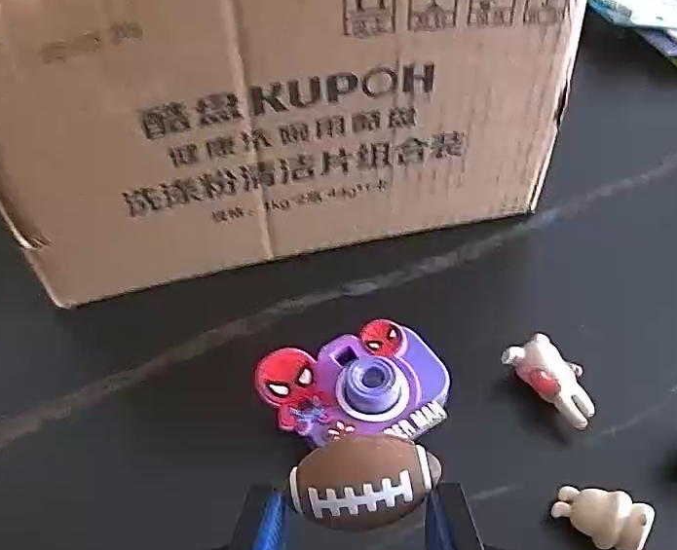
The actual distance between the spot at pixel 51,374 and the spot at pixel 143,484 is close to 7.2 centimeters.
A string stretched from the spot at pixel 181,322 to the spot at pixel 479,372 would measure 12.7 centimeters.
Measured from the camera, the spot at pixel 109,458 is 21.3 centimeters away.
